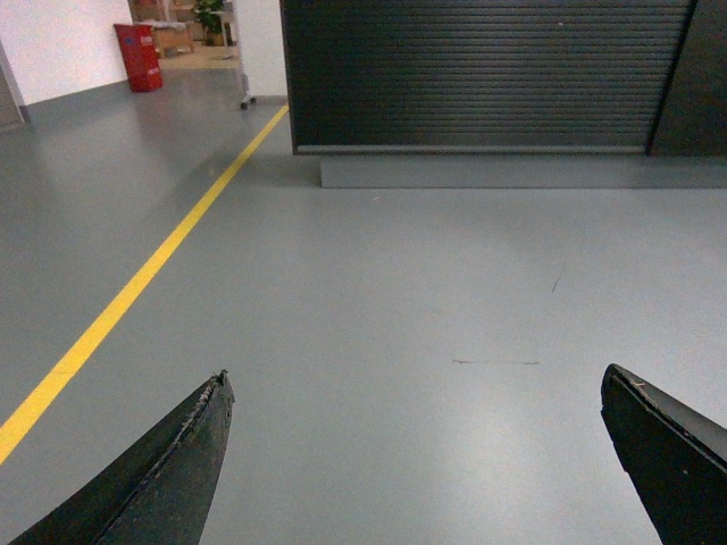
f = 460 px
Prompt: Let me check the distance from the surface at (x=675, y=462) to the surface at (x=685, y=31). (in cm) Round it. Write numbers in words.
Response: one hundred ninety-one centimetres

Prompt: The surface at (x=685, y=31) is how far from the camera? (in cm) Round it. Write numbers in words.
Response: one hundred forty-nine centimetres

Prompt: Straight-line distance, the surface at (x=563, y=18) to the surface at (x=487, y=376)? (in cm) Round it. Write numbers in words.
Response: one hundred twenty-five centimetres

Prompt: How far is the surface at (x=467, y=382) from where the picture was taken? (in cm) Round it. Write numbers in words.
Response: eighty-nine centimetres

